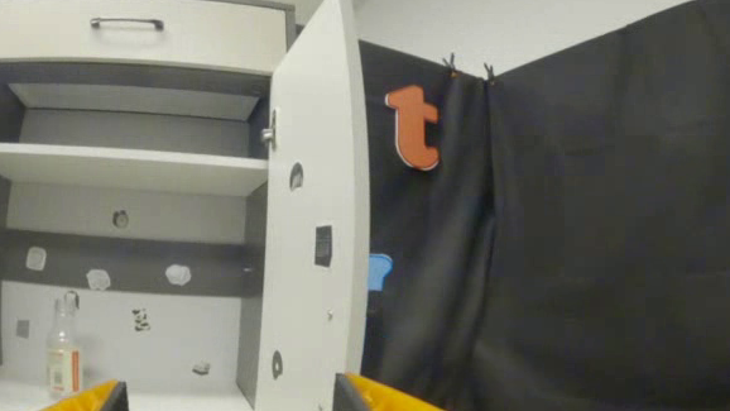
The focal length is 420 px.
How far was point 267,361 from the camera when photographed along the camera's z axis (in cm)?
49.1

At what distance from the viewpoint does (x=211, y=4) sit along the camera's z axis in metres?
0.560

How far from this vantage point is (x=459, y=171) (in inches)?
48.20

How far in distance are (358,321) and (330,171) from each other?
155 millimetres

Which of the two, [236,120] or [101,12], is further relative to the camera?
[236,120]

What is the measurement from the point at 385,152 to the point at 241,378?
73.5 cm

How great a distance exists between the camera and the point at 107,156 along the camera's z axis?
468 millimetres

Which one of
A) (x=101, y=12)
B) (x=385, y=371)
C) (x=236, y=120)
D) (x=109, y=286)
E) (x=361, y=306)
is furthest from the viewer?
(x=385, y=371)

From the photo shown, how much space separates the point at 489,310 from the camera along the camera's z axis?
118.6 cm

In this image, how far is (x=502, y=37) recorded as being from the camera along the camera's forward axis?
4.905ft

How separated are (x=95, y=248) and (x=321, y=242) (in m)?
0.550

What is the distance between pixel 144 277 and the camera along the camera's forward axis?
0.697m

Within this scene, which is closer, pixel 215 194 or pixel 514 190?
pixel 215 194

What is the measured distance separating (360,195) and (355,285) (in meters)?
0.081

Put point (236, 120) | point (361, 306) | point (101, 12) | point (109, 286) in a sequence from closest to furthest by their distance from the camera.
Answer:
point (361, 306) < point (101, 12) < point (109, 286) < point (236, 120)

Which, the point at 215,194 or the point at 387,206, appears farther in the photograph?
the point at 387,206

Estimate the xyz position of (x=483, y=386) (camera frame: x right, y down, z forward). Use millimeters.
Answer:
(412, 606, 1117)

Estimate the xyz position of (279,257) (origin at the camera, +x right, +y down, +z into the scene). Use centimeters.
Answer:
(-10.4, 7.3, 48.9)

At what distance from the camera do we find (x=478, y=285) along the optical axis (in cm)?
118.7

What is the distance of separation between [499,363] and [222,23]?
1.200 metres

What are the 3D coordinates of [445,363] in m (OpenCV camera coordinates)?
(0.272, 0.517, 1.125)

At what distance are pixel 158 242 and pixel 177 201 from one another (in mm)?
103

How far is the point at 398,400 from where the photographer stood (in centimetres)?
13.1
